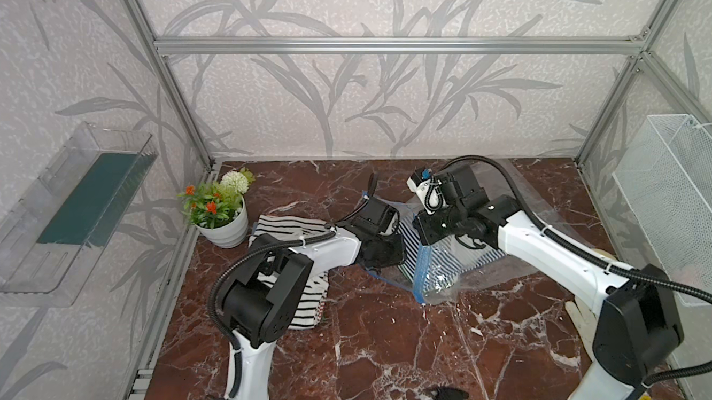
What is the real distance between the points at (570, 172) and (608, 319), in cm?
84.2
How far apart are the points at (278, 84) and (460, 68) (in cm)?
49.0
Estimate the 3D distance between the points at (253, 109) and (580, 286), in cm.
95.0
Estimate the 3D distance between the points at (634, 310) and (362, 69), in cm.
81.8
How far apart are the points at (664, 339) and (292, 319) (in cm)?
47.9
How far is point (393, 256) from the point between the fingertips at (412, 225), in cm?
8.4
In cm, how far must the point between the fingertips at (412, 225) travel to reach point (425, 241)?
11.1
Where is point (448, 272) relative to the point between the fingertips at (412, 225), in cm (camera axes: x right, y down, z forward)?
9.5, 12.3, 8.9
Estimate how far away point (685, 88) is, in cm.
86.5
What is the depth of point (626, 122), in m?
1.07
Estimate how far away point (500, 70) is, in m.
1.05
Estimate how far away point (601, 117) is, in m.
1.13
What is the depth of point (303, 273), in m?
0.53
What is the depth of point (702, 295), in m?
0.43
